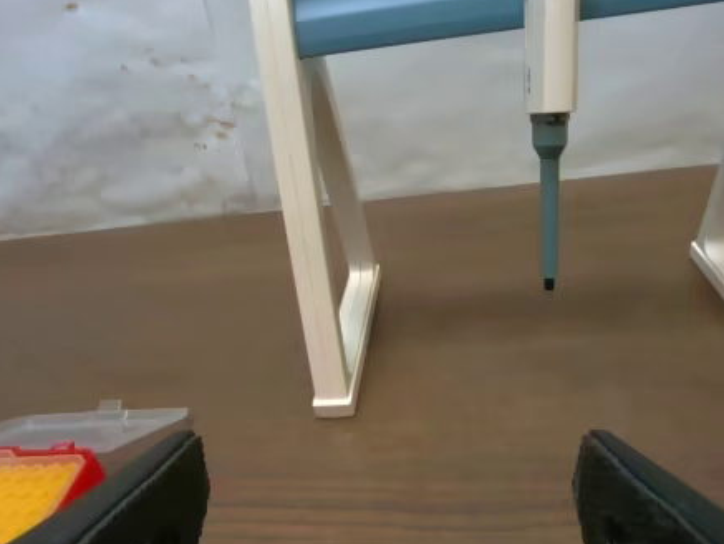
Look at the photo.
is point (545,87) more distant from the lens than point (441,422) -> No.
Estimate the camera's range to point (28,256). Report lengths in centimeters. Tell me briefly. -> Around 65.8 cm.
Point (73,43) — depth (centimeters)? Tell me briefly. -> I'd estimate 59.5 cm.
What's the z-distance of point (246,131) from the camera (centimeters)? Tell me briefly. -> Looks like 61.4 cm.
